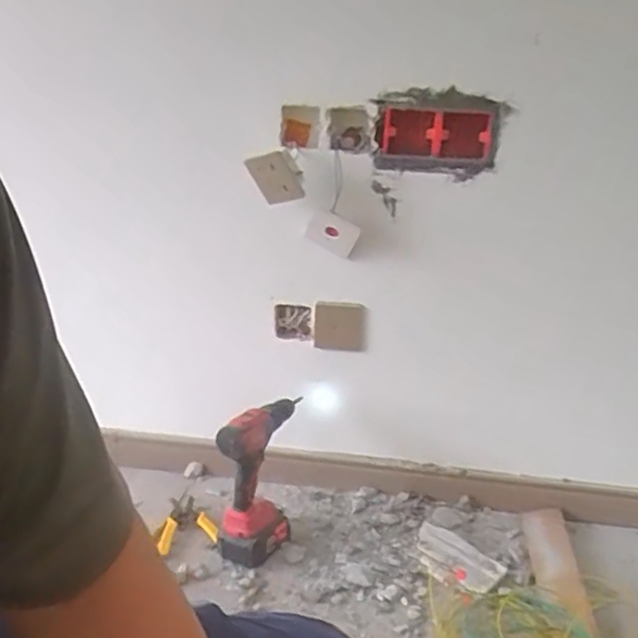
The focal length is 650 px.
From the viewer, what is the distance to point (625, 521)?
1179 mm

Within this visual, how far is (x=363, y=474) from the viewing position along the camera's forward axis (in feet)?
4.195

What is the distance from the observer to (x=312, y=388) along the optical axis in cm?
123.9

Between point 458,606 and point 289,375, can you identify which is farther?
point 289,375

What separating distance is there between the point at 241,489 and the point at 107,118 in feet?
2.304

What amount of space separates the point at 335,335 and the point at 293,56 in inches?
19.05

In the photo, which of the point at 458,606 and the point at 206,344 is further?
the point at 206,344

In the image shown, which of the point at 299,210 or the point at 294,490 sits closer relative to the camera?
the point at 299,210

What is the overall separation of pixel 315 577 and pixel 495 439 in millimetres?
423

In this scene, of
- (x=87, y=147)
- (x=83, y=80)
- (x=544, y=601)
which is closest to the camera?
(x=544, y=601)

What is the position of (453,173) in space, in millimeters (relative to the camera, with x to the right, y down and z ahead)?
(226, -246, 1090)

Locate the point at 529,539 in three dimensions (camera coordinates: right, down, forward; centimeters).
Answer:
(37.2, 38.9, 114.3)

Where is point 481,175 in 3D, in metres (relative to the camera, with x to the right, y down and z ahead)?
(0.263, -0.232, 1.045)

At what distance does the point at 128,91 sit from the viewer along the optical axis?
1.126 m

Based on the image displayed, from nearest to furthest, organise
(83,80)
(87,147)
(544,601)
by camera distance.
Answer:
(544,601) → (83,80) → (87,147)

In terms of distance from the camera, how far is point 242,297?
125.5cm

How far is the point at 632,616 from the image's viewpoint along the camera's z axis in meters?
0.984

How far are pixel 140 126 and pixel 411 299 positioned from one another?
0.580 m

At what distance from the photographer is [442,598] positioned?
101.6cm

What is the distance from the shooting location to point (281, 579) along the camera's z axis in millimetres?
1042

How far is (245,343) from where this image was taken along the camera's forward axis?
1.263 meters

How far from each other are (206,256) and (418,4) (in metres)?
0.601

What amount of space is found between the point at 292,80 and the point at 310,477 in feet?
2.440
